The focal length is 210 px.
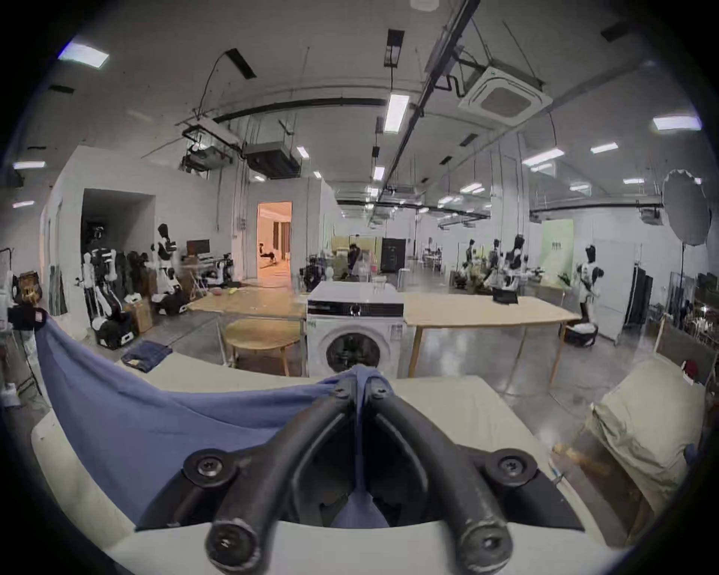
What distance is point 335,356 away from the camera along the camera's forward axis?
4.402 ft

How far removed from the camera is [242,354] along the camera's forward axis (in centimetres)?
203.3

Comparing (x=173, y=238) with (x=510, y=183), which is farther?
(x=510, y=183)

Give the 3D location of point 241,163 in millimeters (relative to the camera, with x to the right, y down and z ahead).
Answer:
(-3454, -3631, 4937)

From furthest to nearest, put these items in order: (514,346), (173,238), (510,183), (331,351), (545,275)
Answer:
(510,183), (173,238), (545,275), (514,346), (331,351)

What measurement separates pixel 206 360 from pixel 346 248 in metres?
5.793

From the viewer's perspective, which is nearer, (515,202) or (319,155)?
(515,202)

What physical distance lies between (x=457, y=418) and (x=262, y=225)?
24.106 ft

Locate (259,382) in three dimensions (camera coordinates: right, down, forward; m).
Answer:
(-0.452, 0.430, 0.839)

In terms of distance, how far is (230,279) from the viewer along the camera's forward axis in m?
3.476

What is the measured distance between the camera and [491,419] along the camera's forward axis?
61.8cm

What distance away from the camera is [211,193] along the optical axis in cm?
482.8

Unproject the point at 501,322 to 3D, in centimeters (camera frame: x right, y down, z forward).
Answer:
(97.9, 23.7, 125.0)

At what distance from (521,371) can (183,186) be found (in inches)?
291.90

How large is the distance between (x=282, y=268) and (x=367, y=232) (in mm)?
3546

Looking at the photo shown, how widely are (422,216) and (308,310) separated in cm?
762.3

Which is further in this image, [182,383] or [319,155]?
[319,155]

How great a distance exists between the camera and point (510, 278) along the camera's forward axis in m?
3.407

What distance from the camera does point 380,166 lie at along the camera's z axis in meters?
5.921

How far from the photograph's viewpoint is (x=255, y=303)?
1.476 meters

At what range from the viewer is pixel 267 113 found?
4.548m

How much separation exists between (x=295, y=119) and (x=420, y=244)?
6.243 m

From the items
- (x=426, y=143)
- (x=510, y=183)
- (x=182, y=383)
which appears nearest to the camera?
(x=182, y=383)
